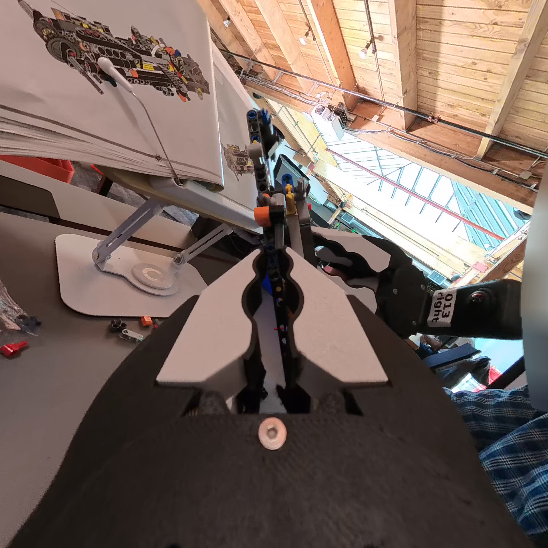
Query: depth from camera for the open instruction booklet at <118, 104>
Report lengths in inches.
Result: 7.3
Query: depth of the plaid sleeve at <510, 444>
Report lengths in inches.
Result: 11.0
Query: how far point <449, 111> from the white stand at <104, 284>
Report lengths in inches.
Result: 189.5
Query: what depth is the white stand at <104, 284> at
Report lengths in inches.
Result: 11.8
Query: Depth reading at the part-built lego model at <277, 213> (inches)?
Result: 5.0
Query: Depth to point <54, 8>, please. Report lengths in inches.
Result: 6.2
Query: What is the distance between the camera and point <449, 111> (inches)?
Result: 133.3
